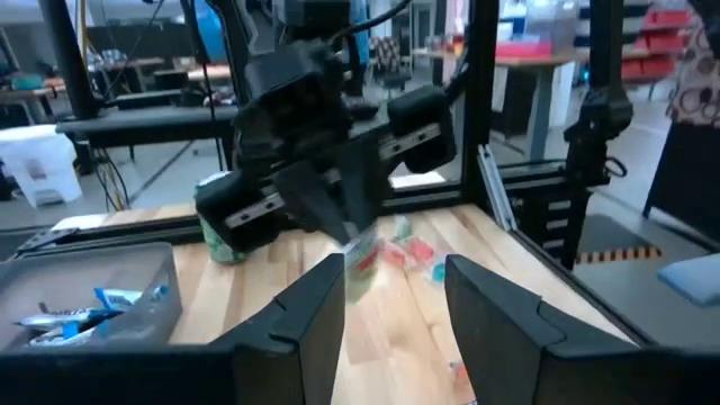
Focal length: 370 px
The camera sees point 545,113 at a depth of 2.27 metres.
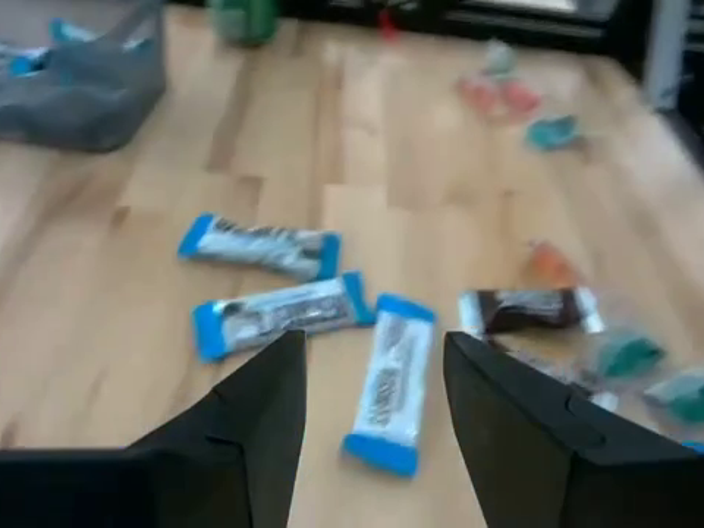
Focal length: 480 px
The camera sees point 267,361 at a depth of 0.09 metres.
